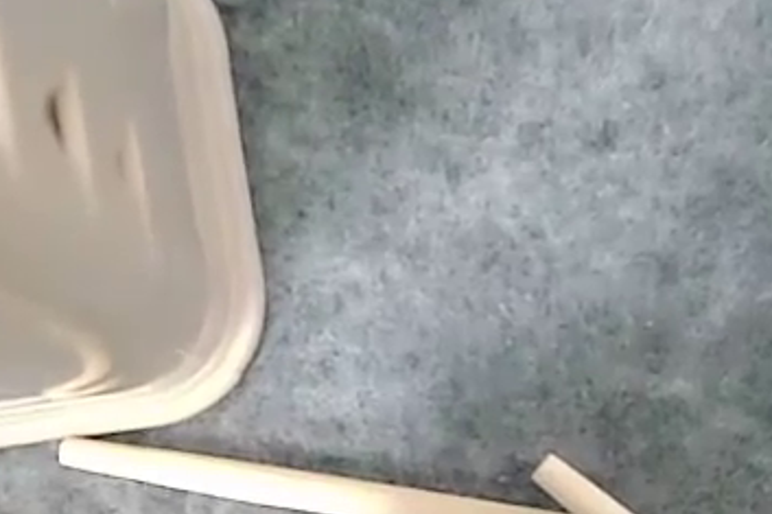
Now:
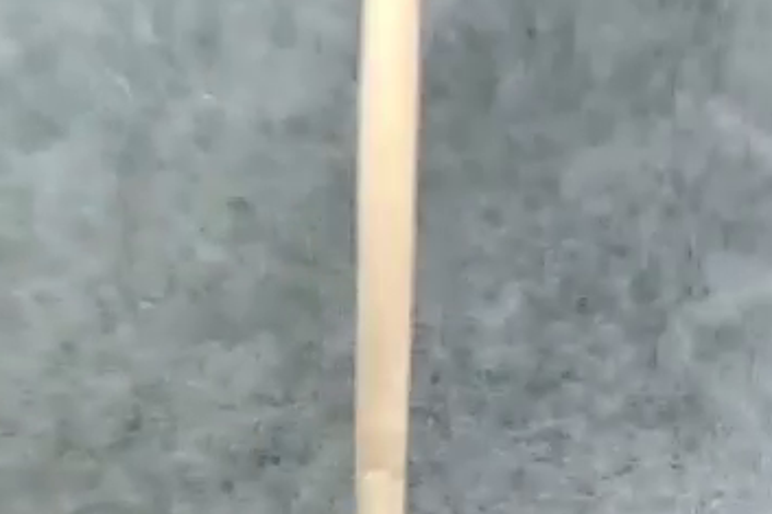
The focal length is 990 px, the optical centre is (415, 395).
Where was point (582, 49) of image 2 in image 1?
out of view
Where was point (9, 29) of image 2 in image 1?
out of view
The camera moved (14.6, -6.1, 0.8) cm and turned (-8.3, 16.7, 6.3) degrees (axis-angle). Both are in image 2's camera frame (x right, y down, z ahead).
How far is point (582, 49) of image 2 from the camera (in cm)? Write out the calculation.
In image 1: out of view, so can't triangulate
Estimated depth ≈ 16.4 cm
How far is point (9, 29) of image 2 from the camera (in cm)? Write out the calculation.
In image 1: out of view, so can't triangulate
Estimated depth ≈ 14.6 cm
